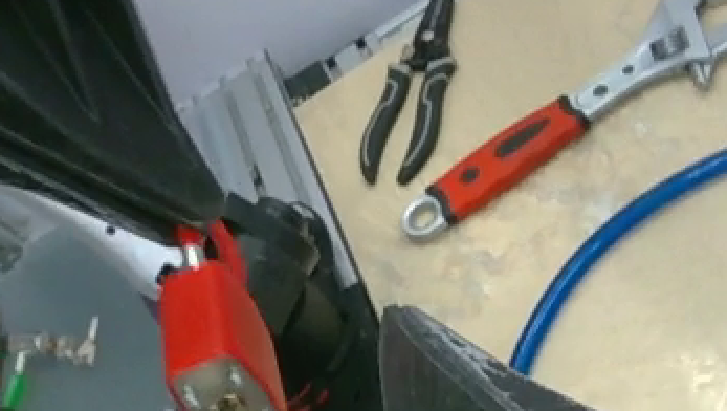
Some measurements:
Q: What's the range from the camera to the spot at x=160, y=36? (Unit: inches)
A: About 29.3 in.
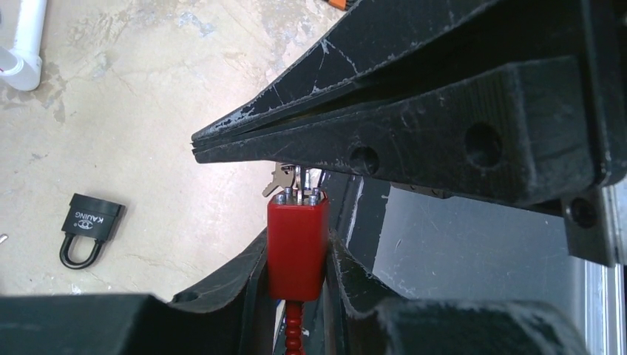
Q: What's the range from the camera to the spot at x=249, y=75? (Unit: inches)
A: About 20.2 in.
